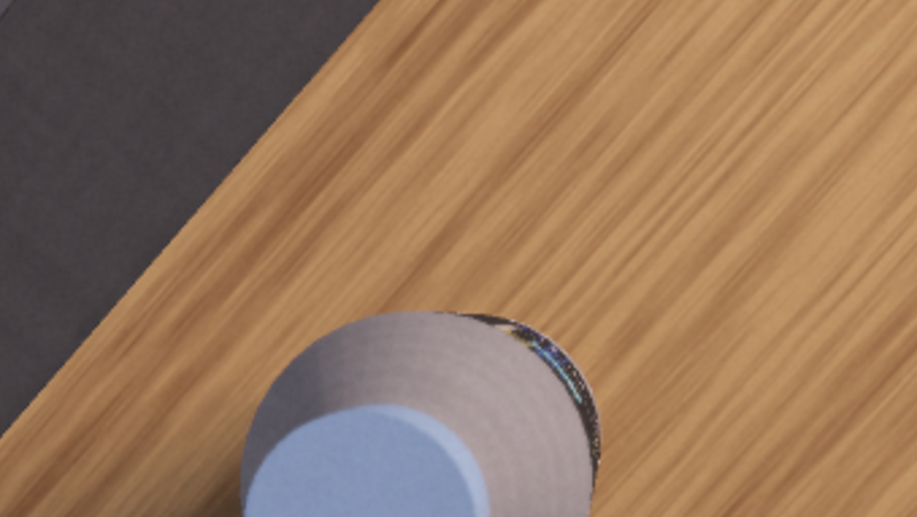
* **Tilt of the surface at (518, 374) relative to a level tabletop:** 59°
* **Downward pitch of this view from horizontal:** 81°
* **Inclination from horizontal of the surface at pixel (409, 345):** 58°
